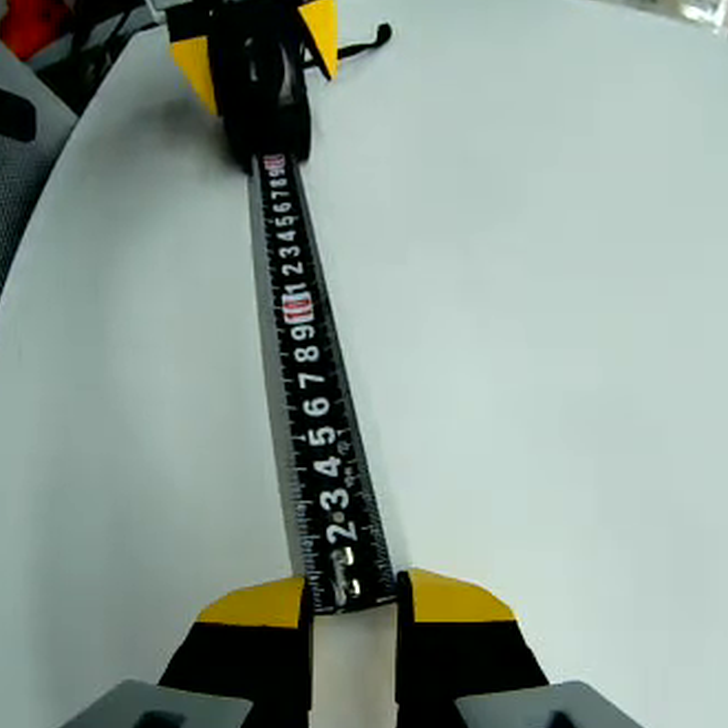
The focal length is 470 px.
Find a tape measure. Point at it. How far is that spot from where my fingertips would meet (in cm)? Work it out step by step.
Where the fingertips would meet: pixel (369, 559), depth ≈ 12.5 cm
Tape measure: pixel (347, 572), depth ≈ 11.6 cm
Ahead = object depth - fingertip depth = 11.6 - 12.5 = -0.9 cm
Right of the fingertips ≈ -0.6 cm
Down from the fingertips ≈ 0.0 cm
Straight-line distance = √(ahead² + right² + down²) = √((-0.9)² + (-0.6)² + 0.0²) = 1.1 cm
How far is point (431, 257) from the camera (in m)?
0.194
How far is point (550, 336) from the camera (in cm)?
17.1
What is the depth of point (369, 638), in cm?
11.6
